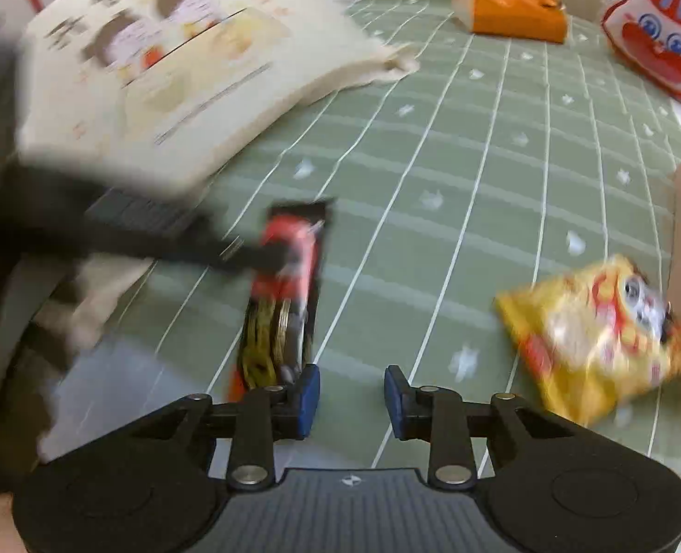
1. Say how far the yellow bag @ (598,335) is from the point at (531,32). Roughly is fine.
approximately 44 cm
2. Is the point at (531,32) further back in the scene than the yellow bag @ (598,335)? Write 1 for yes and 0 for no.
1
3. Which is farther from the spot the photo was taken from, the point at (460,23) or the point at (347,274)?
the point at (460,23)
